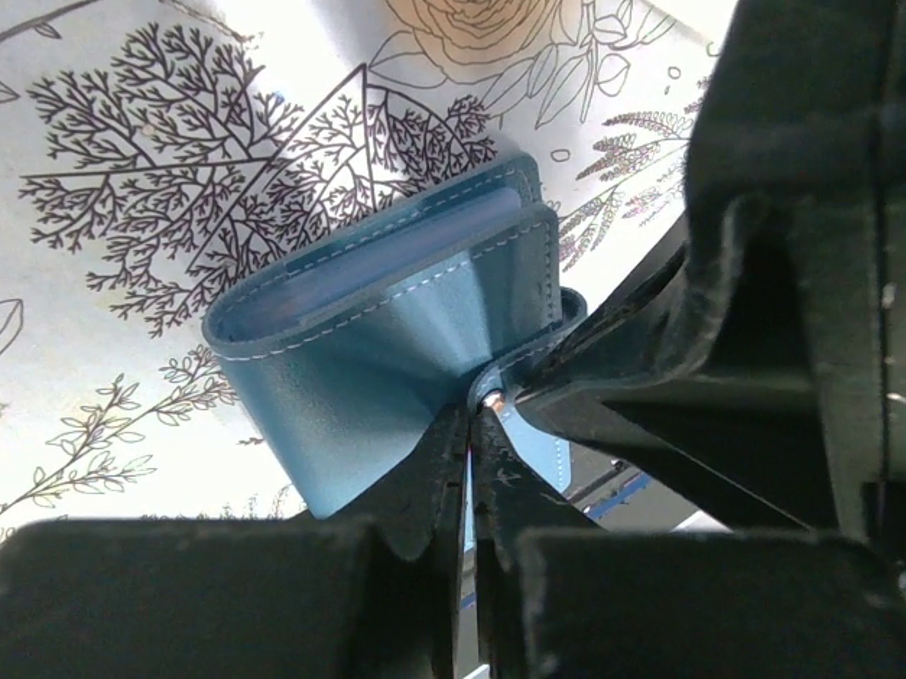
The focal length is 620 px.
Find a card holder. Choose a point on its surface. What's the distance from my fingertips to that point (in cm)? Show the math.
Where the fingertips would meet: at (466, 417), depth: about 14.9 cm
Card holder: at (389, 324), depth: about 12.1 cm
Ahead = object depth - fingertip depth = 12.1 - 14.9 = -2.8 cm
Right of the fingertips: about -1.5 cm
Down from the fingertips: about -2.2 cm
Distance = sqrt(ahead^2 + right^2 + down^2) = sqrt((-2.8)^2 + (-1.5)^2 + (-2.2)^2) = 3.9 cm
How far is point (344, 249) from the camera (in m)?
0.12
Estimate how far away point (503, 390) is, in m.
0.15
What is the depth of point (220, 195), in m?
0.11
